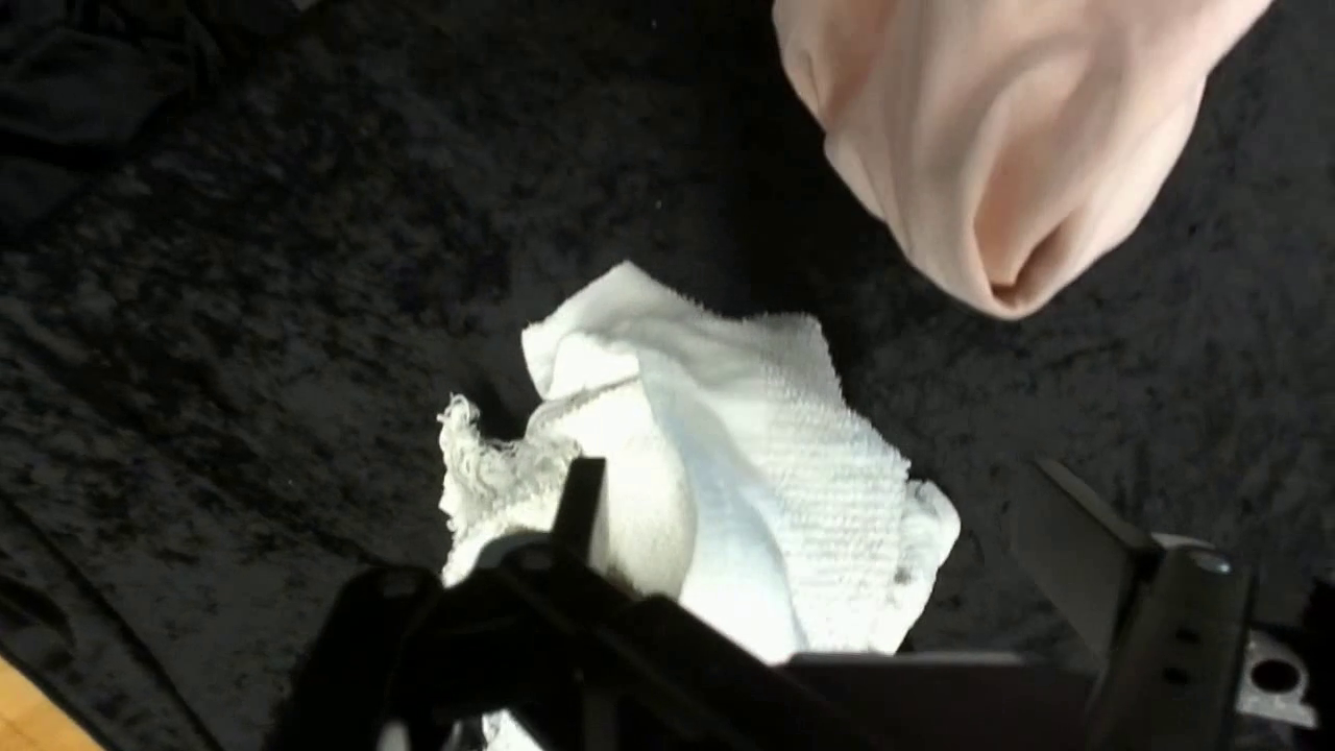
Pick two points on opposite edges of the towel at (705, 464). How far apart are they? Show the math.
True size ≈ 24.8 cm
Endpoints: (451, 403), (959, 525)
Apparent size = sqrt((959 - 451)^2 + (525 - 403)^2) = 522 px
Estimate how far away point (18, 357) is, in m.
0.37
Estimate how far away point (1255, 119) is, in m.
0.31
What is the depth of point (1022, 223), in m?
0.24
